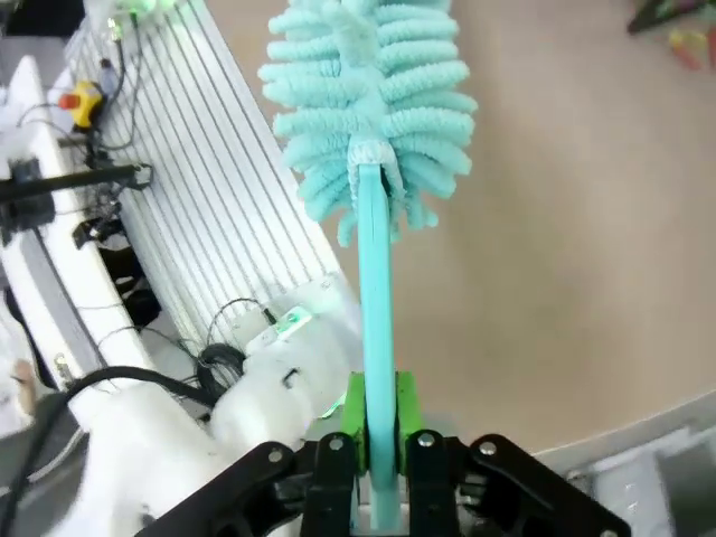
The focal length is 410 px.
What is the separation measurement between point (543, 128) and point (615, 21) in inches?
5.23

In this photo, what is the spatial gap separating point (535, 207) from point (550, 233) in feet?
0.094

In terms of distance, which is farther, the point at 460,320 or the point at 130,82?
the point at 130,82

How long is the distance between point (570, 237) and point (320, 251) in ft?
1.254

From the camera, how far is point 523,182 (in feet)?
1.156

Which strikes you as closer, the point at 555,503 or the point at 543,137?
the point at 555,503

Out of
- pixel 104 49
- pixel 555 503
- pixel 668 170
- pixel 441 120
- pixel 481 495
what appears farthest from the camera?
pixel 104 49

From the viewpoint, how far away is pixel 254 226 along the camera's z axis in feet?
2.270

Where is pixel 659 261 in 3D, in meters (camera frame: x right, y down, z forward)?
(0.291, -0.017, 0.302)

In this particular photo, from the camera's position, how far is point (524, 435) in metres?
0.423

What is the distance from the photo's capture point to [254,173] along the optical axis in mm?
656

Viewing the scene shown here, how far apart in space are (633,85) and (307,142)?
32.6 cm

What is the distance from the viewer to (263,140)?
0.624 metres

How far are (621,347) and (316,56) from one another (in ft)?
1.270

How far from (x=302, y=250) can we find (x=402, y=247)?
257mm

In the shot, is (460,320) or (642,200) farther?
(460,320)

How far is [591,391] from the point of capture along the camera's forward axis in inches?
14.61

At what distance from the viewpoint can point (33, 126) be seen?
714 mm

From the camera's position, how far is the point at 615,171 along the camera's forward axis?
304 mm

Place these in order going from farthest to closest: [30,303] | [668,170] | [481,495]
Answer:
[30,303]
[668,170]
[481,495]

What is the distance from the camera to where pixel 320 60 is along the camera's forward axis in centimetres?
12.9

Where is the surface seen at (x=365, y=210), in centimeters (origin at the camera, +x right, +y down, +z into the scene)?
(0.5, -2.1, 12.1)

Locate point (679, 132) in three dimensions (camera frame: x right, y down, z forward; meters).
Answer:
(0.296, -0.131, 0.259)
